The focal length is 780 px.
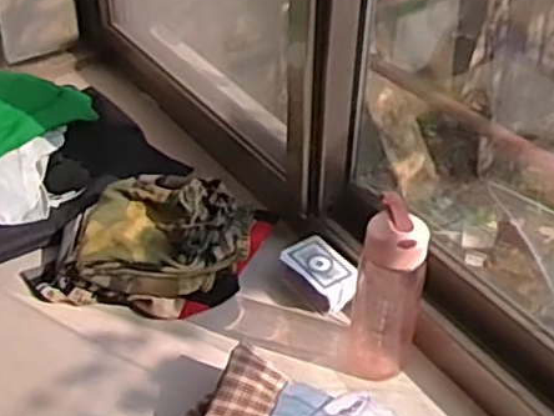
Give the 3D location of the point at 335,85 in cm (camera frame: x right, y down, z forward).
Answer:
(6.5, -13.8, 88.7)

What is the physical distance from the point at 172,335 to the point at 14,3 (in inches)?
59.11

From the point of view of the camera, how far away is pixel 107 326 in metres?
0.88

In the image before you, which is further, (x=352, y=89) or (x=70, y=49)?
(x=70, y=49)

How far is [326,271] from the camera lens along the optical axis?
0.92m

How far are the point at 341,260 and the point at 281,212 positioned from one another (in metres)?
0.14

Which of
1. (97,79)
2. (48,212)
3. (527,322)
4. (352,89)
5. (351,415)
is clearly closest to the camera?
(351,415)

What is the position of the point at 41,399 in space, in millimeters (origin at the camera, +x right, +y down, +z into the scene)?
(-245, 199, 801)

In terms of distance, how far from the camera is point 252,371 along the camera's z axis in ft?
2.53

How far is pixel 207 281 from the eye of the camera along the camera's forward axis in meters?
0.89

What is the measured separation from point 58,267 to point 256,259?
0.24m

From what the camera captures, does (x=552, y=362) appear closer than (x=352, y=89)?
Yes

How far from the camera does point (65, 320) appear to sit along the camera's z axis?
2.884ft

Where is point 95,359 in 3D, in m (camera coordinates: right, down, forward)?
(-0.199, 0.166, 0.848)

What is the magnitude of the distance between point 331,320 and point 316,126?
0.22 meters

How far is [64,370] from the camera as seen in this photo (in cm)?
83.2

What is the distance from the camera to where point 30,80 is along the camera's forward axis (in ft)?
3.55

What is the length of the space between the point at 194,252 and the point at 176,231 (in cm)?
4.5

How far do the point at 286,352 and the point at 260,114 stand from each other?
502 mm

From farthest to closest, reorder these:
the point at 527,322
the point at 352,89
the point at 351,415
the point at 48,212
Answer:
the point at 48,212 → the point at 352,89 → the point at 527,322 → the point at 351,415

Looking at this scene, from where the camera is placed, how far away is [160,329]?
0.89m

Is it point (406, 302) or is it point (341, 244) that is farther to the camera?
point (341, 244)

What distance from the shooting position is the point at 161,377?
0.84 m
